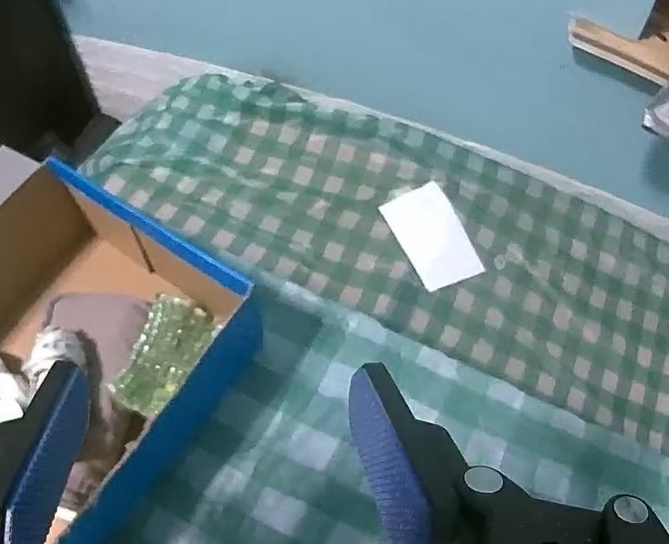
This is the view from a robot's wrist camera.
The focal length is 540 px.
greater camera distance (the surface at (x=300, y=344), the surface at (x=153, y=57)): surface at (x=153, y=57)
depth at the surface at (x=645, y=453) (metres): 0.429
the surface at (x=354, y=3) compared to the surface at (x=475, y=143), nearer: surface at (x=354, y=3)
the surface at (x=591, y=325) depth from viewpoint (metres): 0.858
